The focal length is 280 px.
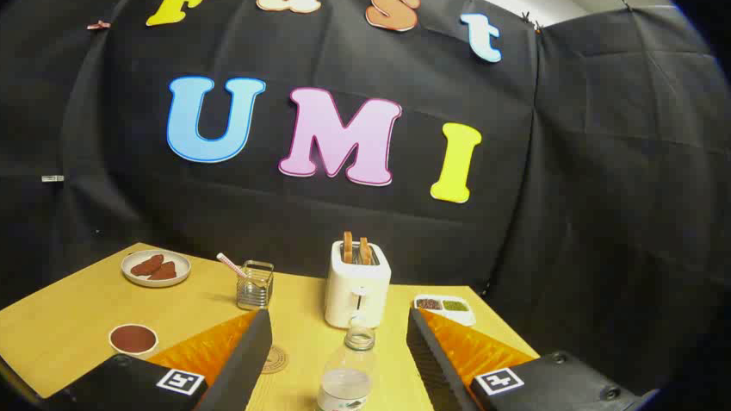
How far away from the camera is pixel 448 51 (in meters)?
0.816

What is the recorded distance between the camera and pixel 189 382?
5.9 centimetres

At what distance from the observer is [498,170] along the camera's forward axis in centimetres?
91.2

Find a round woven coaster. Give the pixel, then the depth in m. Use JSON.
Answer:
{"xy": [275, 358], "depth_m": 0.396}

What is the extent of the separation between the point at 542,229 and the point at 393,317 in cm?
65.9

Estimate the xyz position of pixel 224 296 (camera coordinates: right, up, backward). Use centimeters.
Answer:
(-32.2, -24.5, -56.2)

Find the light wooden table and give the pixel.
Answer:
(63, 335)

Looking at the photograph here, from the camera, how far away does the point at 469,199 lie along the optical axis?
35.38 inches

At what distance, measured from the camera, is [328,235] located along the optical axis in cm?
81.2

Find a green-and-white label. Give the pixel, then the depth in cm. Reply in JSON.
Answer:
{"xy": [341, 408], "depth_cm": 22.9}

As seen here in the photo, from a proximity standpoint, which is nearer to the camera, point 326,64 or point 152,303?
point 152,303

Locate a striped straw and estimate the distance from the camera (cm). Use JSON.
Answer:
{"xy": [233, 267], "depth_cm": 51.5}

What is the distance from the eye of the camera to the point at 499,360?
0.086m

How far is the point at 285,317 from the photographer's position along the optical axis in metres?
0.538

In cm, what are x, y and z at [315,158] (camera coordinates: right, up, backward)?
(-13.9, 15.2, -77.0)

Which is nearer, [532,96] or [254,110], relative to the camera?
[254,110]

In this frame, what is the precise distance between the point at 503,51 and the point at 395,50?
482mm

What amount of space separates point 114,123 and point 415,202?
1.073 metres

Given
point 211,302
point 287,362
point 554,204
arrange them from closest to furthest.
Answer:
point 287,362 → point 211,302 → point 554,204

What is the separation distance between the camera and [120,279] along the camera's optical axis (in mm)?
470

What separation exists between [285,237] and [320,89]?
1.667 ft
